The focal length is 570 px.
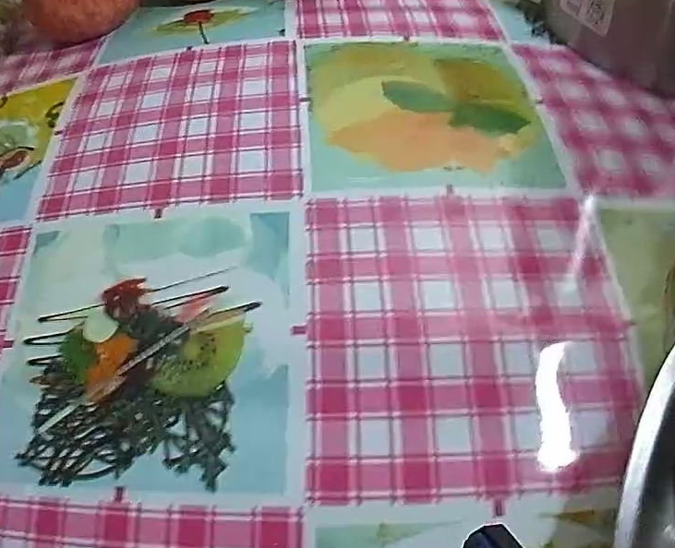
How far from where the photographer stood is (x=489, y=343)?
0.640ft

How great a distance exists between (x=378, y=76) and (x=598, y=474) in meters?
0.208

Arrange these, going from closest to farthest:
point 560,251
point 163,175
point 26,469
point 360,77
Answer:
point 26,469 → point 560,251 → point 163,175 → point 360,77

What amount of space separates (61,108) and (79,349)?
0.520ft

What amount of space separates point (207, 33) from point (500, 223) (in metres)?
0.207

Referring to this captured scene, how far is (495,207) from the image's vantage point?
0.755ft

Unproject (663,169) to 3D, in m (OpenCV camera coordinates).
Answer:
(0.163, -0.056, 0.246)

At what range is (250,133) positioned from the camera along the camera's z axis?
25.6 cm

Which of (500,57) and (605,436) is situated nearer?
(605,436)

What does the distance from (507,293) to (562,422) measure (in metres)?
0.052

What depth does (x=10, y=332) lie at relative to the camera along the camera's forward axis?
0.660 feet

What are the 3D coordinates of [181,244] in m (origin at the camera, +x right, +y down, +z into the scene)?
(-0.062, -0.012, 0.223)

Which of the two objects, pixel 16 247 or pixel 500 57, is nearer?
pixel 16 247

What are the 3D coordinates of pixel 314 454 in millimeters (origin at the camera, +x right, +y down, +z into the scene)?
(-6, 57, 173)

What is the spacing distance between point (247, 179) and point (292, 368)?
91mm

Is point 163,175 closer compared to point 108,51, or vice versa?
point 163,175

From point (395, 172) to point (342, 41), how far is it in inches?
4.29

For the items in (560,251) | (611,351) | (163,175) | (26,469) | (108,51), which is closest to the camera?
(26,469)

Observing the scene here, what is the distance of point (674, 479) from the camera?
160 mm

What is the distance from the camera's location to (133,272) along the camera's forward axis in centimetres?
21.6

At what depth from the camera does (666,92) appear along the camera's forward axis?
0.283 meters

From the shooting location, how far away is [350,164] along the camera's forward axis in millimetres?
243

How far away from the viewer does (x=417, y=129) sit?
255 millimetres
